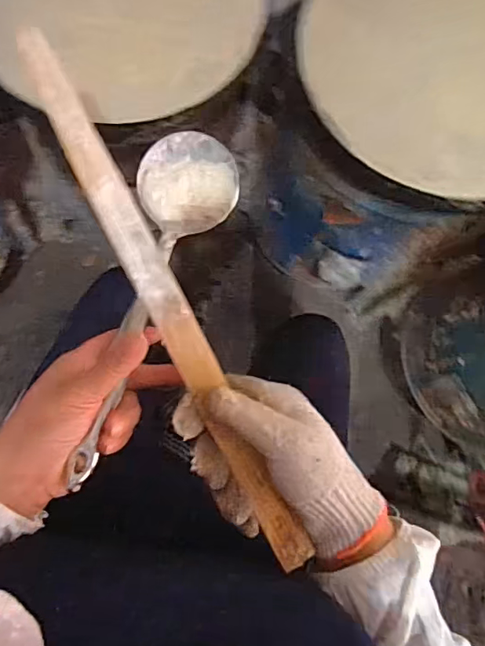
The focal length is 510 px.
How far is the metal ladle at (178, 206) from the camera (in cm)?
42.9
